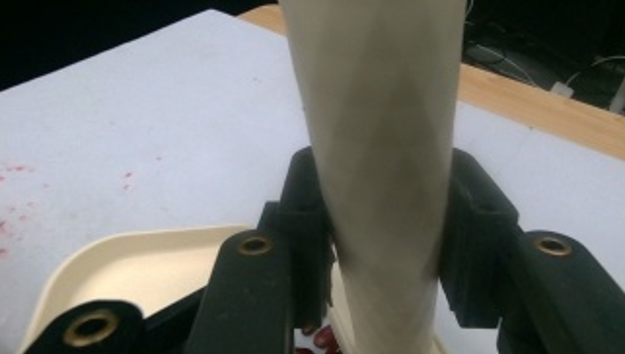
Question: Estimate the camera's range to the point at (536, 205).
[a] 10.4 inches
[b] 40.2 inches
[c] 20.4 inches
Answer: a

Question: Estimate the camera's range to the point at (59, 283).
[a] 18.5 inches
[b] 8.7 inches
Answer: b

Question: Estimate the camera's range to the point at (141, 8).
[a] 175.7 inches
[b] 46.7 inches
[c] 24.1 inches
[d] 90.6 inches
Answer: b

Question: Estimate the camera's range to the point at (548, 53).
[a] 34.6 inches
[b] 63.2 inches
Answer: b

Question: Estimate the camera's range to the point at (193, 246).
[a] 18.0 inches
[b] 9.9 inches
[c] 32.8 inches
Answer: b

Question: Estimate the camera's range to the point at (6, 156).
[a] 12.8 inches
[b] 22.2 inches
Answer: a

